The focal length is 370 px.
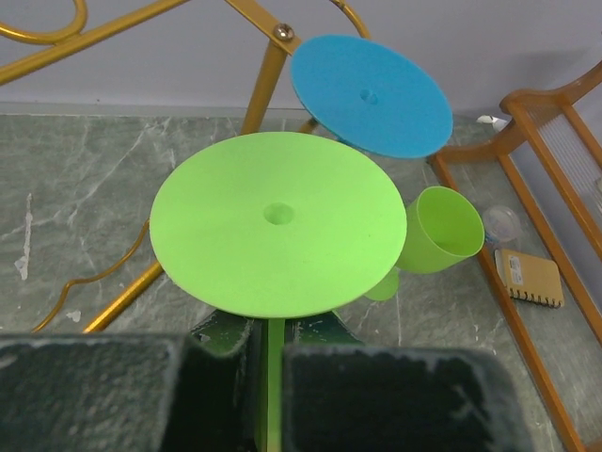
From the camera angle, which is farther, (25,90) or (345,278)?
(25,90)

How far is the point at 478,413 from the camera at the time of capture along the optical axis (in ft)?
0.10

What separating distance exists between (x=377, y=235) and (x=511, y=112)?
0.56 meters

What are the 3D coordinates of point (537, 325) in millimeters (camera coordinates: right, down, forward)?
(369, 150, 567)

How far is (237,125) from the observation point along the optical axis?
0.56 m

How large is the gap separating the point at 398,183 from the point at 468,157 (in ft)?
0.54

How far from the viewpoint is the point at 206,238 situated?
3.83 inches

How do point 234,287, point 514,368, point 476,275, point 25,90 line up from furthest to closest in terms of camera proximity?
point 476,275 → point 514,368 → point 25,90 → point 234,287

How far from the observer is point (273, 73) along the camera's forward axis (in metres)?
0.18

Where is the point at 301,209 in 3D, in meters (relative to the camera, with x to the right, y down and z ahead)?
(0.000, -0.005, 0.105)

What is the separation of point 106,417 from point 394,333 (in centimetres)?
49.3

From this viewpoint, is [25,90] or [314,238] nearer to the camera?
[314,238]

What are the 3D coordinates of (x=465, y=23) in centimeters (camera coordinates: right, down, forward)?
(24.6, -30.6, 54.3)

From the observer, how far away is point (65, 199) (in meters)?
0.43

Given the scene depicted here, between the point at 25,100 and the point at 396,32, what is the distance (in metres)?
0.51

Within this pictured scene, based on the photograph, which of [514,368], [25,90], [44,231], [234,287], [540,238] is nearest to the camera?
[234,287]

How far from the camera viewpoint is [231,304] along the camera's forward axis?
0.279ft

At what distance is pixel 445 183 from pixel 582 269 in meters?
0.29

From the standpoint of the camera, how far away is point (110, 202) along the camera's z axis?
0.44 m

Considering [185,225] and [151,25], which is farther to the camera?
[151,25]

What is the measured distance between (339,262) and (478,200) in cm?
63.9

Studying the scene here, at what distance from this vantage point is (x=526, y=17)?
0.56m

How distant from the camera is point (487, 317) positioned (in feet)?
1.79
